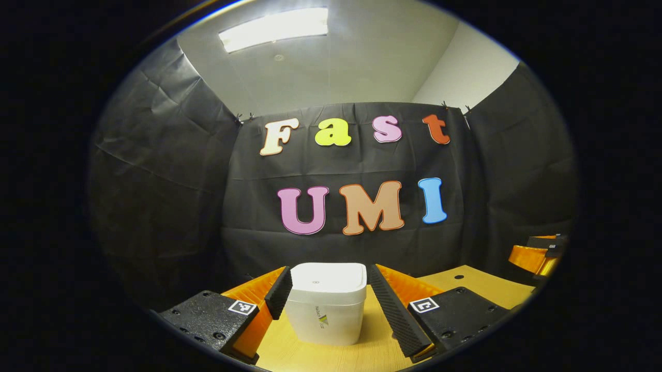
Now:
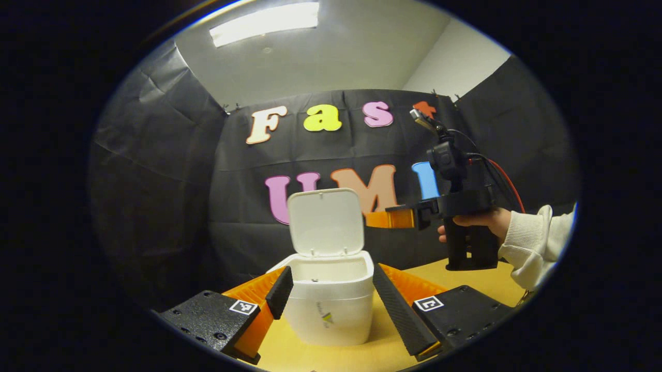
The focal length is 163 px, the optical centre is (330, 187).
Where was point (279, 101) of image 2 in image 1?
[291, 113]
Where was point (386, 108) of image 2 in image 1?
[395, 123]
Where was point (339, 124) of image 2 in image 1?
[349, 139]
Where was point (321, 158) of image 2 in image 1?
[331, 173]
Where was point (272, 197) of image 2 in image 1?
[283, 207]
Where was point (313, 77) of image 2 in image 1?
[325, 86]
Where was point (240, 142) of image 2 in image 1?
[254, 153]
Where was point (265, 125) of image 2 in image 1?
[277, 137]
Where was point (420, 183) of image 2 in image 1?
[425, 199]
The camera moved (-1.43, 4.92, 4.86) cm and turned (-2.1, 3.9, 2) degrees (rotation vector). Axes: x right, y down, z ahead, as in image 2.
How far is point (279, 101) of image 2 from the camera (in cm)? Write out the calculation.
In image 1: (291, 113)
Lens distortion: too large to triangulate
Estimated depth: about 94.6 cm
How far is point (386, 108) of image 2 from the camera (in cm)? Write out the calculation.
In image 1: (395, 123)
Lens distortion: too large to triangulate
Estimated depth: about 87.6 cm
